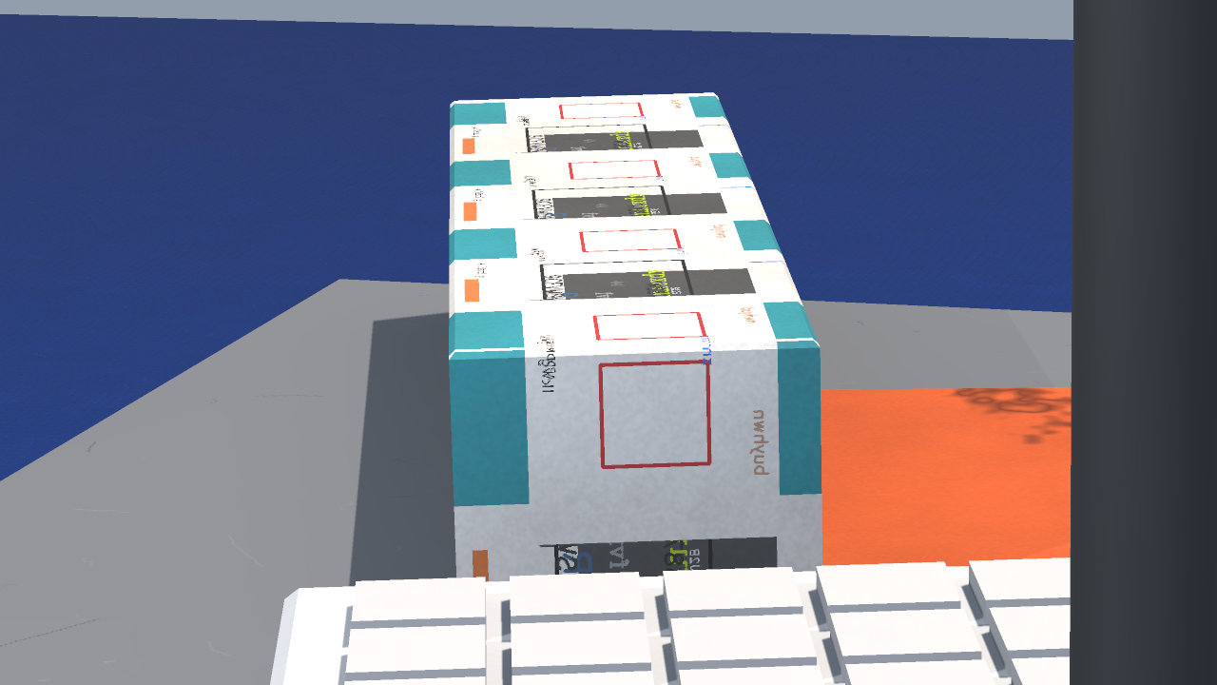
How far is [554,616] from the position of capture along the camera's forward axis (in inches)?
17.37

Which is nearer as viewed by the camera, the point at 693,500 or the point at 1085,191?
the point at 1085,191

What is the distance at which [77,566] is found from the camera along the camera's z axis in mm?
523

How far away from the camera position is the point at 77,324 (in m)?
3.43

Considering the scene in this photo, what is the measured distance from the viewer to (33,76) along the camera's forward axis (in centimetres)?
480.5

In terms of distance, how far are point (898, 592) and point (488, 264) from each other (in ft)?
0.35

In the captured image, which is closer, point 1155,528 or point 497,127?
point 1155,528

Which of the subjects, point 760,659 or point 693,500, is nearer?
point 760,659

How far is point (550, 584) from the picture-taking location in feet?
1.49

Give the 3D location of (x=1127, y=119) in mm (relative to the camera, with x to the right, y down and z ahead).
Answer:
(38, -16, 270)

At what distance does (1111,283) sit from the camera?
10.77 inches

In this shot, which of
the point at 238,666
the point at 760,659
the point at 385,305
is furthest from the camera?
the point at 385,305

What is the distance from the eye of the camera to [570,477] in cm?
48.2

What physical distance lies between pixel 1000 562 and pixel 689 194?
133 millimetres

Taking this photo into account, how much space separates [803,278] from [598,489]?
3.07 metres

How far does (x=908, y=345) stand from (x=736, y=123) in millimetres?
3727

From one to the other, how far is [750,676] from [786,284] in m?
0.10

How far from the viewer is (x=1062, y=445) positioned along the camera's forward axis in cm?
57.0

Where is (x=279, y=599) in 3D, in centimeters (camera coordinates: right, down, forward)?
(-4.5, 3.5, 50.6)

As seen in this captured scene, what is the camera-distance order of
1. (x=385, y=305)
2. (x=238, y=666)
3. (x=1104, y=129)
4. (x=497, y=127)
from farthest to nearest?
(x=385, y=305) → (x=497, y=127) → (x=238, y=666) → (x=1104, y=129)

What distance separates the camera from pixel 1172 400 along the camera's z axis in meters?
0.28

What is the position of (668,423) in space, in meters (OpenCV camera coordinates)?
(0.008, 0.011, 0.481)

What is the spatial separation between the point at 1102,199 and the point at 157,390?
366mm
